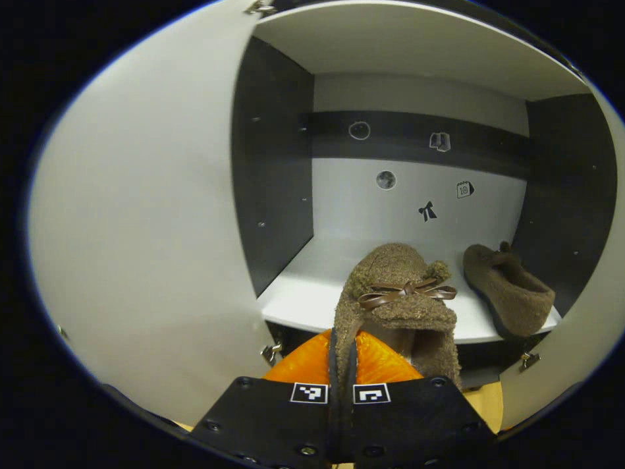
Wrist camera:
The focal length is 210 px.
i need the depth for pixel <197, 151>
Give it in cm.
15.4 cm.
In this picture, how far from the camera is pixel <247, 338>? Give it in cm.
24.8 cm.
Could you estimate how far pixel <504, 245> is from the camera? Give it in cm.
23.3 cm.
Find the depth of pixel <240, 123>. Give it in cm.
19.8 cm.
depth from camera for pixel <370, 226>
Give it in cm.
45.2 cm.
